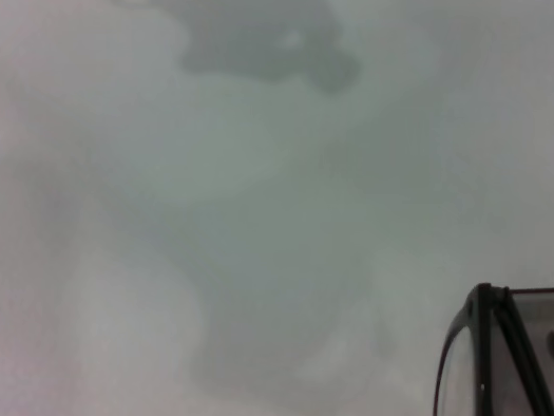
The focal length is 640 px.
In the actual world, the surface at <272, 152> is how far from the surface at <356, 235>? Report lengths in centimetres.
~6.1 cm.
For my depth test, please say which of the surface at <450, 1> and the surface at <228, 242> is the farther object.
The surface at <450, 1>.
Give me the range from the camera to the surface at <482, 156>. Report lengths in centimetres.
~32.1 cm.
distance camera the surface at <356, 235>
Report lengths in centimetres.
~30.3 cm.
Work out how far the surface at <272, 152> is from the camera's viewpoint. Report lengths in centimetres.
~32.4 cm.
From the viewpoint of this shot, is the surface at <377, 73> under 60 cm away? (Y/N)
Y.
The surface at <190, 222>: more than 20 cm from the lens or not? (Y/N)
Y.
